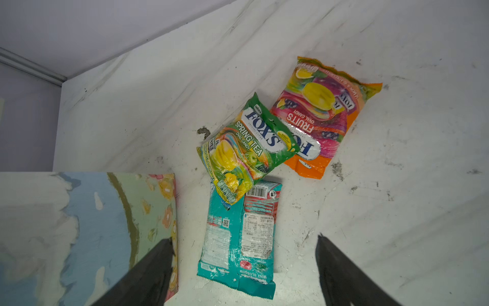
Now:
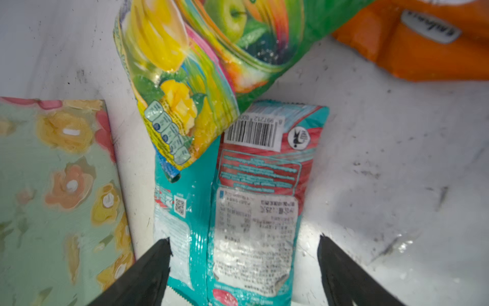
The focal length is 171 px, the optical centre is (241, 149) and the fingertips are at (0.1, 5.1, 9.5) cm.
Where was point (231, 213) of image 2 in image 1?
[249, 223]
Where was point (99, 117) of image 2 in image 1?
[173, 182]
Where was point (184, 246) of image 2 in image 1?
[227, 242]
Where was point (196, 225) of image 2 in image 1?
[233, 230]
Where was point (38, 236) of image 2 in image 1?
[159, 238]
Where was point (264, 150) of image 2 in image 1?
[261, 198]
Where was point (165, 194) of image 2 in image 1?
[217, 219]
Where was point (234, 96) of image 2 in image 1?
[252, 180]
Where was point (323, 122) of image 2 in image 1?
[280, 188]
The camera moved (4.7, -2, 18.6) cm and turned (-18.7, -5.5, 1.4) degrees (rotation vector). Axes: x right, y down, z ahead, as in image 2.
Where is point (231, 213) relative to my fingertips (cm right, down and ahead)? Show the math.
Match in image 1: (249, 223)
Lens distortion: small, but non-square pixels can throw off triangulation
Depth ~ 10.4 cm
Right of the camera ~ -0.6 cm
Down from the camera ~ 3.6 cm
From the fingertips = (right, down, depth) - fingertips = (-0.6, 3.6, 10.4) - (0.1, 5.1, 9.5) = (-0.7, -1.5, 0.9) cm
Would closing now pinch that exact spot? maybe
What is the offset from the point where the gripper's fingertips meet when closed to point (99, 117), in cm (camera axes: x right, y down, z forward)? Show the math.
Match in image 1: (173, 182)
Lens distortion: small
With the camera's turn undone = (173, 182) rotated by (18.7, 5.5, -1.4) degrees = (192, 127)
Shift in x = 192 - 99 = 93 px
Pixels from centre = 192 - 241 = -49 px
Depth = (focal length * move right - pixels from centre * move ahead) / shift = (171 * 4.7 - (-49) * 18.6) / 93 = (803.7 - (-911.4)) / 93 = 1715.1 / 93 = 18.4 cm
Right of the camera ~ -15.3 cm
Down from the camera ~ -3.2 cm
From the fingertips = (right, down, depth) - fingertips = (-15.3, -3.2, 18.4) - (0.1, 5.1, 9.5) = (-15.4, -8.3, 8.9) cm
Would closing now pinch that exact spot? no
